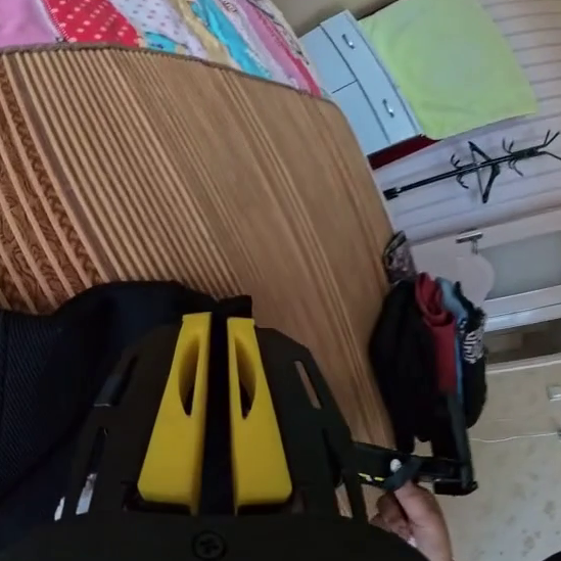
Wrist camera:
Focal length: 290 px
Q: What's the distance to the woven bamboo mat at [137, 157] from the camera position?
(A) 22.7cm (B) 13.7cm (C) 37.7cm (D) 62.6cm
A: A
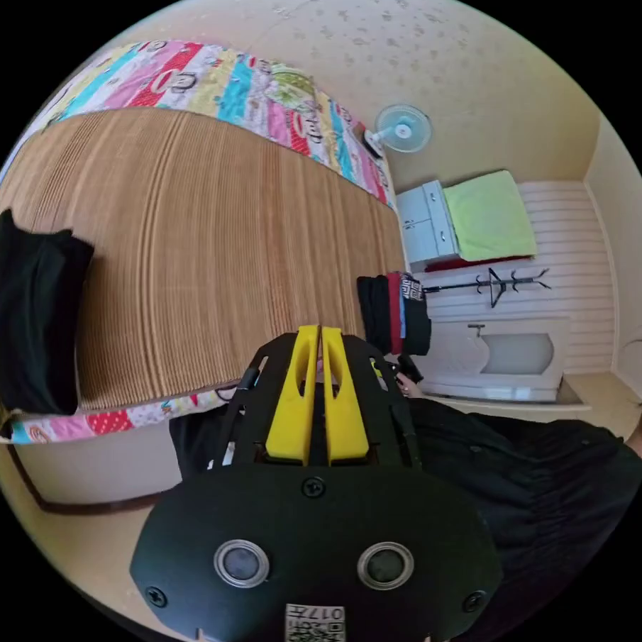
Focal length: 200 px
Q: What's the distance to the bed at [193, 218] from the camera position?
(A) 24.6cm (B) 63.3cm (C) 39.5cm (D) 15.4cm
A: C
